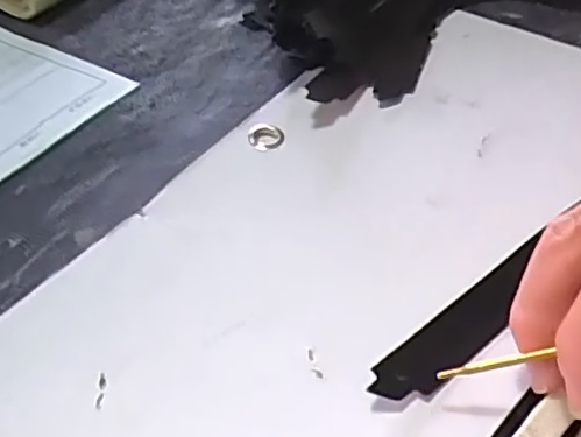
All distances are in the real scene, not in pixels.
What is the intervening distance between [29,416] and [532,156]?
21.9cm

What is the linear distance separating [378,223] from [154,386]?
10.7 cm

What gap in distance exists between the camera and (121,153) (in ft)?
1.035

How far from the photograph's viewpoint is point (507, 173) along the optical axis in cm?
29.6

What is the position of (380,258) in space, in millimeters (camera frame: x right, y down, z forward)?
(34, 15, 262)

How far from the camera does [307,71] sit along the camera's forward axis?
1.110 ft

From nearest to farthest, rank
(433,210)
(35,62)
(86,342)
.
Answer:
1. (86,342)
2. (433,210)
3. (35,62)

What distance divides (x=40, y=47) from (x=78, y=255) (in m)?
0.173

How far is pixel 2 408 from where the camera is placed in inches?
8.59

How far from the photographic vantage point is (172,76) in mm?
358

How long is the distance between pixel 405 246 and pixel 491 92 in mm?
114

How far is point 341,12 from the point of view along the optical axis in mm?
371

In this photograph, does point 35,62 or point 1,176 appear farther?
point 35,62

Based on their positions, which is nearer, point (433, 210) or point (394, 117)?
point (433, 210)

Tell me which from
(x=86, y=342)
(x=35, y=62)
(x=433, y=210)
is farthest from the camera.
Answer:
(x=35, y=62)

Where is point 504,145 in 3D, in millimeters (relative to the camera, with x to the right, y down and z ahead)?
(95, -33, 305)

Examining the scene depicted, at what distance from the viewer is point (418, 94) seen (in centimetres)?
33.3

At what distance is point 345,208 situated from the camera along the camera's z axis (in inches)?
11.06

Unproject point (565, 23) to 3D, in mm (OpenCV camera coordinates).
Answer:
(152, -108, 379)

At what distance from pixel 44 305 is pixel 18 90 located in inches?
6.17

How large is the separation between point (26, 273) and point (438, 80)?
209 mm

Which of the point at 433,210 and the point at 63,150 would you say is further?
the point at 63,150

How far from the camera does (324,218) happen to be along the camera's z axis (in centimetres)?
27.7
